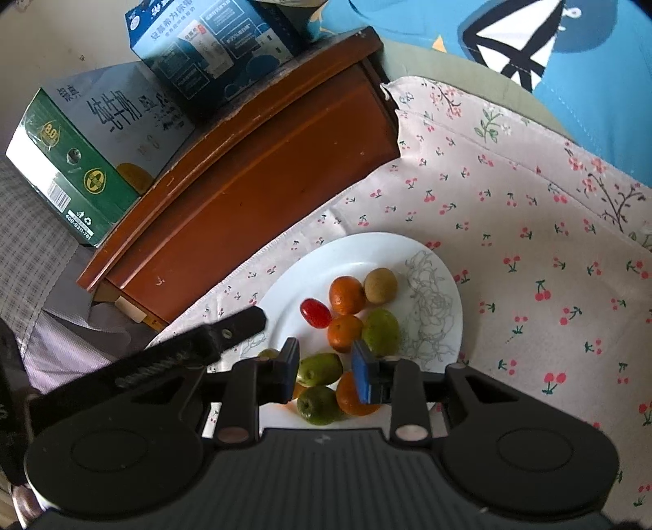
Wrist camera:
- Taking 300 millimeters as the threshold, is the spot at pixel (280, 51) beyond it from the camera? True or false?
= True.
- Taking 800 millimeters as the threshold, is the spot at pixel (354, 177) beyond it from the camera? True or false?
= False.
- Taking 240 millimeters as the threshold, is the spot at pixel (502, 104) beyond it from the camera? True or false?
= False.
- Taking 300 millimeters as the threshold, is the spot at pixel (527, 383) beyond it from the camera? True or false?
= False.
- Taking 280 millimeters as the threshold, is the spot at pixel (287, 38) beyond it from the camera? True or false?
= True.
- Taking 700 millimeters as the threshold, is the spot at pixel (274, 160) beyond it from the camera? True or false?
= False.
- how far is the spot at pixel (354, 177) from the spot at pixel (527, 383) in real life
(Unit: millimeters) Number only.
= 300
